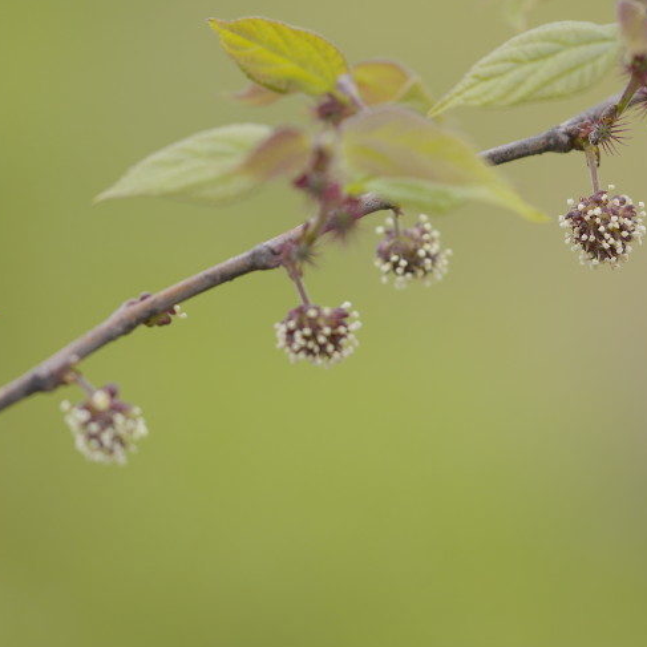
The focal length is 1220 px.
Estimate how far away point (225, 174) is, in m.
0.16
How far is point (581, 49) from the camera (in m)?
0.18
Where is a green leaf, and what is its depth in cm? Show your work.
Location: (420, 162)
Opposite edges: (343, 133), (542, 215)
Size in pixels = √((542 - 343)² + (215 - 133)²) = 215 px
True size ≈ 2.7 cm
Distance = focal length · true size / size in pixels = 1220 · 2.7 / 215 = 15.3 cm
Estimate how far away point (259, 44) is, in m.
0.18
